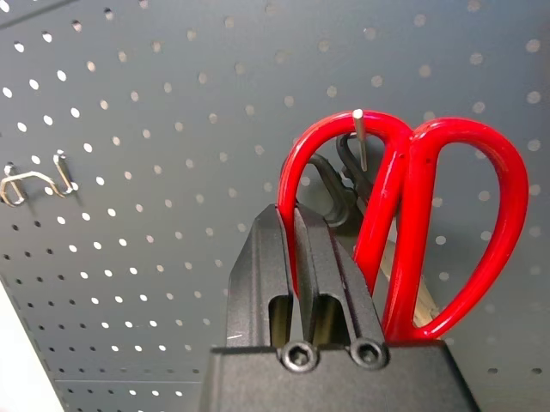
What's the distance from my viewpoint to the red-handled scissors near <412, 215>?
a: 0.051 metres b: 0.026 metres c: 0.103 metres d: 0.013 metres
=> c
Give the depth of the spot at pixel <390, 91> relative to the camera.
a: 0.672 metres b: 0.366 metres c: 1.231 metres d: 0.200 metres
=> d
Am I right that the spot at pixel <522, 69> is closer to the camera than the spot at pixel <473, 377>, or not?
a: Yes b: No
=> a
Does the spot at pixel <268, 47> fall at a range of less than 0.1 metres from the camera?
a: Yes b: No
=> b
